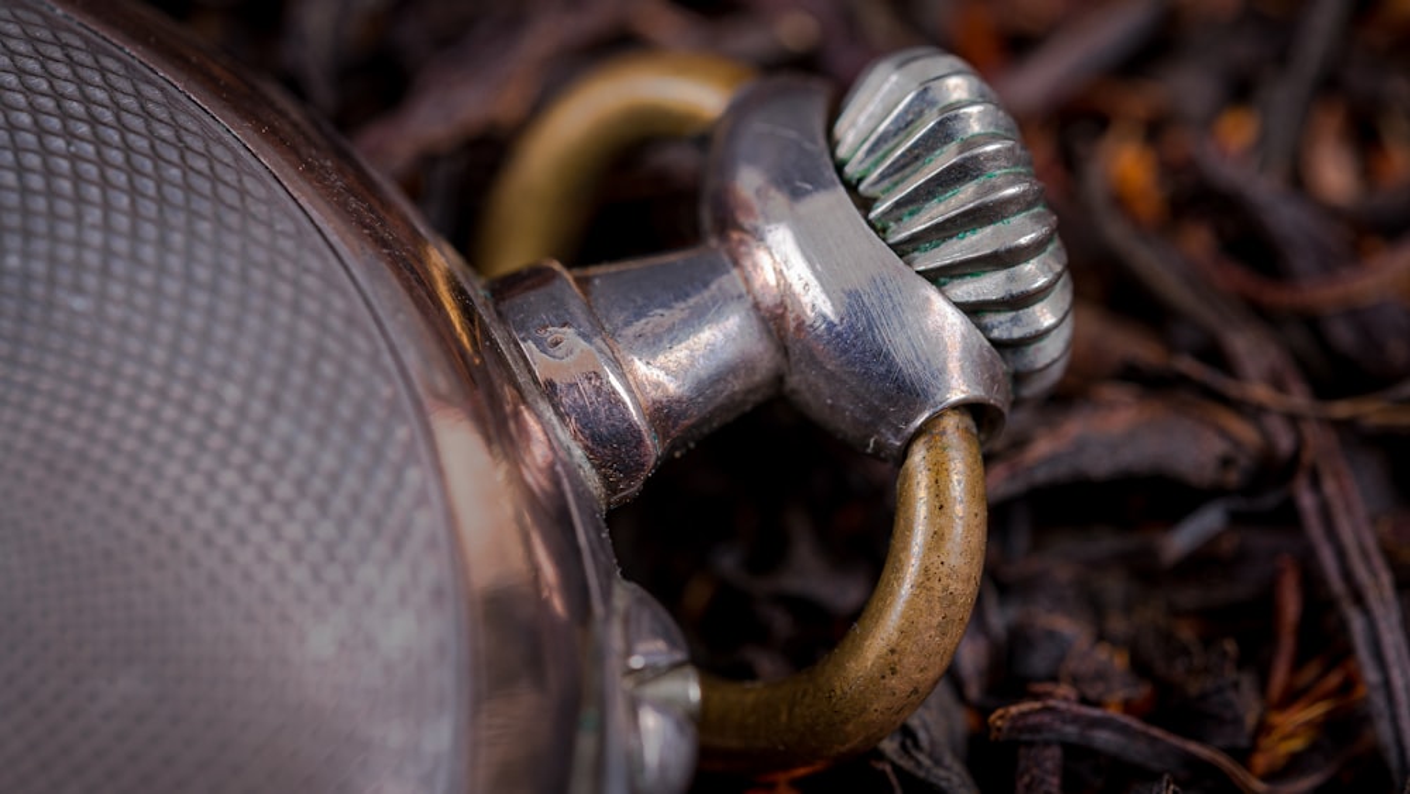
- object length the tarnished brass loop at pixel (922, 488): 0.017 metres
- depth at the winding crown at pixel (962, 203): 0.046 metres
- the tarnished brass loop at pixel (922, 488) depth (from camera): 0.046 metres
